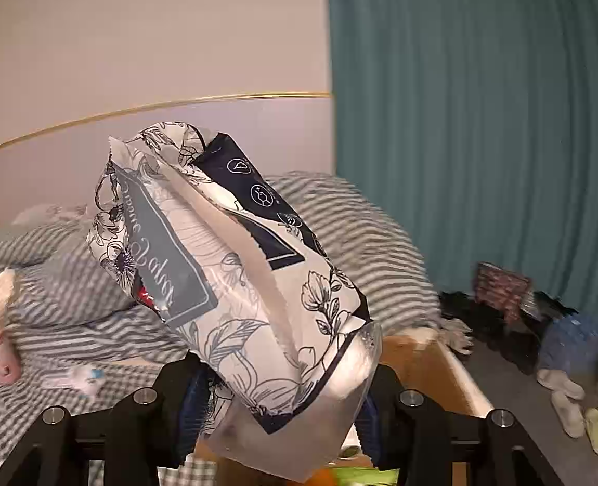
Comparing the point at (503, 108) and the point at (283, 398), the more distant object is the point at (503, 108).
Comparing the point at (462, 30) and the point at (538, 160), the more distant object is the point at (538, 160).
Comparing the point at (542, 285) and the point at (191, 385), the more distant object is the point at (542, 285).
